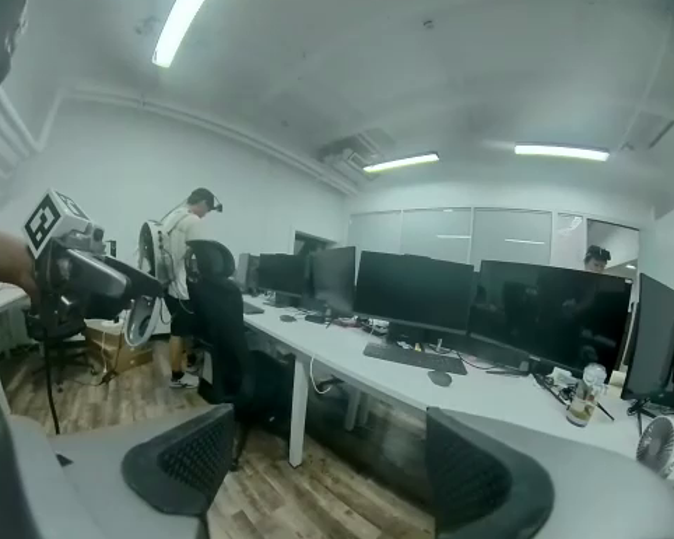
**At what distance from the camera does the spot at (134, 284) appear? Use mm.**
approx. 226 mm

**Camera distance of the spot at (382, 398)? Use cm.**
approx. 57.6 cm

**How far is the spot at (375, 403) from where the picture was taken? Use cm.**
approx. 159.7 cm

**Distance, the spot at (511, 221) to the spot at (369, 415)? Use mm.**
approx. 3182 mm

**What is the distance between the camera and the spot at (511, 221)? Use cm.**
approx. 263.3 cm

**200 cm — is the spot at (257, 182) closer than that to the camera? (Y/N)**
N

